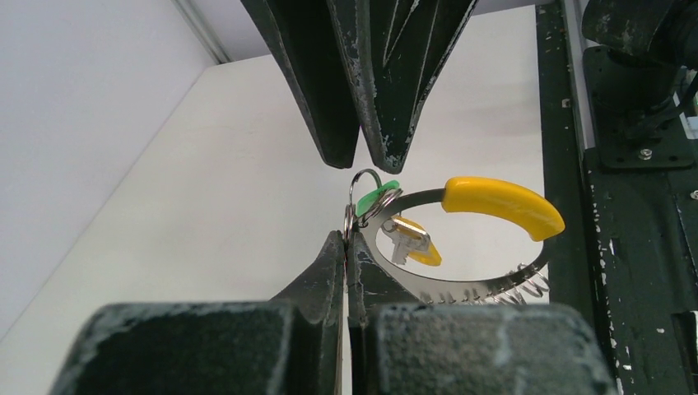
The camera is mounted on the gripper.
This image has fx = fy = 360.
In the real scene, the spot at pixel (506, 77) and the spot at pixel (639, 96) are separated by 16.4 cm, point to point.
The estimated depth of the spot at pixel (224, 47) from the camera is 85.4 cm.
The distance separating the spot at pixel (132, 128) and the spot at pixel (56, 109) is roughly 12.6 cm.
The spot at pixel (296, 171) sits 51.0 cm from the camera.
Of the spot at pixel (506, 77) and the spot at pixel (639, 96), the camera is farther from the spot at pixel (506, 77).
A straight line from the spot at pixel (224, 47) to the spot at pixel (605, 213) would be 85.0 cm long.
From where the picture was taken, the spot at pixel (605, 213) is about 32.3 cm away.
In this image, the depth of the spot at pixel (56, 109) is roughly 56.9 cm.
